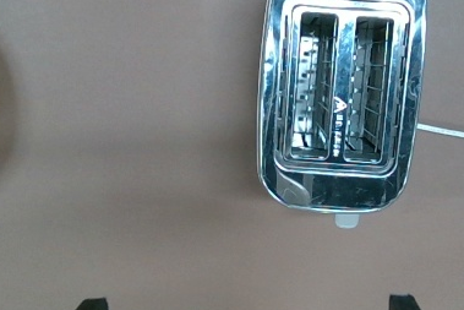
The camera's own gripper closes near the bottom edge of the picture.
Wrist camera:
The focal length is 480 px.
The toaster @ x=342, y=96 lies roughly 312 mm from the fingertips.
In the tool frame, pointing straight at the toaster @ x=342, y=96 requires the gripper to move up.
